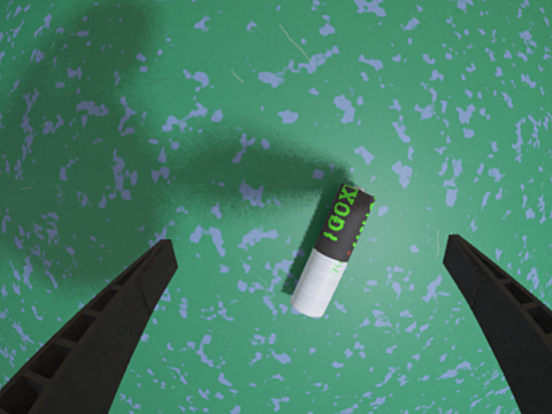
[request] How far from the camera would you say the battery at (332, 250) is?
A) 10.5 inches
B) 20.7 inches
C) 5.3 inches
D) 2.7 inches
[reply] C
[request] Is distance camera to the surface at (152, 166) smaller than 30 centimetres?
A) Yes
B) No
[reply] A
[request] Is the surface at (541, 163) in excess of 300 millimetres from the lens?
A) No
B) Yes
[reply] A
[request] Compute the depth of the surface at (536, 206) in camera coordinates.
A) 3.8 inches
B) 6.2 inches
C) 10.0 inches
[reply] B
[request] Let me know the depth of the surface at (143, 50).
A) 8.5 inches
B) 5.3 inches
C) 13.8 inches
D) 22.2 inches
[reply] B
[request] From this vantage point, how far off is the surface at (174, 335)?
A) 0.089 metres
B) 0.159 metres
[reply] B
